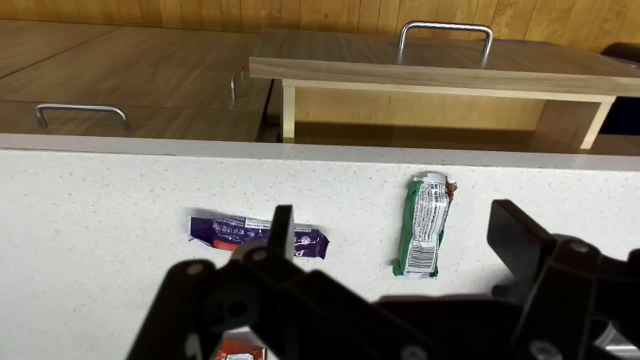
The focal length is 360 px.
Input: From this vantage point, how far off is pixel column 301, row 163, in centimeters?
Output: 36.1 cm.
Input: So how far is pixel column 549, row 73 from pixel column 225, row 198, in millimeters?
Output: It comes to 356 mm.
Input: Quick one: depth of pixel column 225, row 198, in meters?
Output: 0.379 m or so.
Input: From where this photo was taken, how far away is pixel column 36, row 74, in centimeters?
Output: I'd estimate 61.9 cm.
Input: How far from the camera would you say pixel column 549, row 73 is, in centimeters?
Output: About 37.2 cm from the camera.
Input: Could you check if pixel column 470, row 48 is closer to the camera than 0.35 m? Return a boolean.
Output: false
